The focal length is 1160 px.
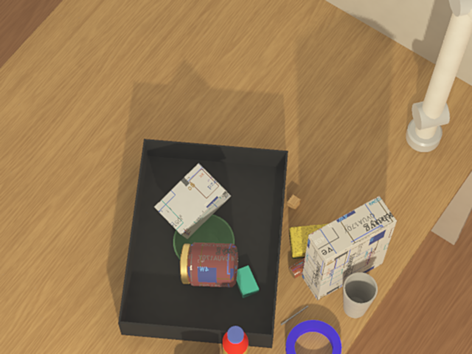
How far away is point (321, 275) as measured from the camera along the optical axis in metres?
2.20

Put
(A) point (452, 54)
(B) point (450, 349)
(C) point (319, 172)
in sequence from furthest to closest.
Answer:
(B) point (450, 349)
(C) point (319, 172)
(A) point (452, 54)

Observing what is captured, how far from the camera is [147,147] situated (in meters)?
2.42

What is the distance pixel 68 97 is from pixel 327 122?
56.5 centimetres

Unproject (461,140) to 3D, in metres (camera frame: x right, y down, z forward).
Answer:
(0.483, -0.078, 2.479)

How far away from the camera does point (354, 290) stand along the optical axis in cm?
229.8

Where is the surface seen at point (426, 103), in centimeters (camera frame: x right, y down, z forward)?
(38.3, -14.7, 232.3)

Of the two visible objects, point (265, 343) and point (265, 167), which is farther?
point (265, 167)

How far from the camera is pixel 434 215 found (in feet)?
7.89

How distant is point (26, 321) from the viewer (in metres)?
2.30

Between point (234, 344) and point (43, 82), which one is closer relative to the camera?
point (234, 344)

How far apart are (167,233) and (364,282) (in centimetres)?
42.2

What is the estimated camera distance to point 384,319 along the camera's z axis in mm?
3121

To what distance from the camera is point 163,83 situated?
253.5 cm

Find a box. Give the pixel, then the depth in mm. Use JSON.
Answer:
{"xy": [192, 201], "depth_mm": 2292}

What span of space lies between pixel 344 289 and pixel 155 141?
50.4cm

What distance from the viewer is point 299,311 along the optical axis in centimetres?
231.1

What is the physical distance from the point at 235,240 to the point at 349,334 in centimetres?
30.3

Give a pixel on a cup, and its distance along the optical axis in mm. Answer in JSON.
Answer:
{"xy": [358, 293], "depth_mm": 2308}
